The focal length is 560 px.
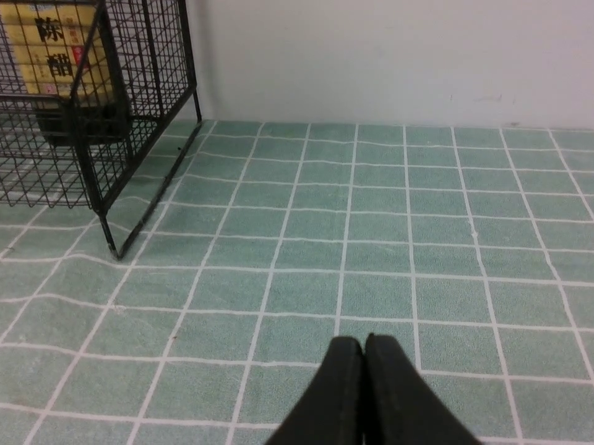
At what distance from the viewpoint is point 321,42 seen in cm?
54.4

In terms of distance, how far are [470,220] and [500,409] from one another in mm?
178

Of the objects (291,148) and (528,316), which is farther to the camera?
(291,148)

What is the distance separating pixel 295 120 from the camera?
0.597 m

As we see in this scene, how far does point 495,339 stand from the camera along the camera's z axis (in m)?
0.323

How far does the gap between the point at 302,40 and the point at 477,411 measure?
15.35 inches

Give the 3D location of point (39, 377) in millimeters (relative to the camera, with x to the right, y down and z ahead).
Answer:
(-142, 86, 324)

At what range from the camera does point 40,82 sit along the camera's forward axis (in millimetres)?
451

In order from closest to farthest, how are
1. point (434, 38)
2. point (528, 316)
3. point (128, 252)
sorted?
point (528, 316)
point (128, 252)
point (434, 38)

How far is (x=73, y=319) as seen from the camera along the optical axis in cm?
36.2

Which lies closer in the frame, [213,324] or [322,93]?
[213,324]

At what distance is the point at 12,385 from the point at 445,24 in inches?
17.40

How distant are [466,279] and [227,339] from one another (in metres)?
0.161

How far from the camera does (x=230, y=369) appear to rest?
0.318 meters

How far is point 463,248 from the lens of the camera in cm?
39.7

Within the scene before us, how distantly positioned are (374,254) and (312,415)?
0.320 meters

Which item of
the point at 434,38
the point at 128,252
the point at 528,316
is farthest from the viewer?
the point at 434,38

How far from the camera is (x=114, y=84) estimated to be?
1.357ft

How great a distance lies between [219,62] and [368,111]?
0.514ft

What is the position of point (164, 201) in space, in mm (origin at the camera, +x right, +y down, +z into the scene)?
(-108, -18, 476)

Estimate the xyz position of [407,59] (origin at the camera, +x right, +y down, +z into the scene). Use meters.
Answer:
(0.106, -0.158, 0.538)

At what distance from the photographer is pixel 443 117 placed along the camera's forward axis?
22.29 inches

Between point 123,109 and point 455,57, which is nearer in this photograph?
point 123,109
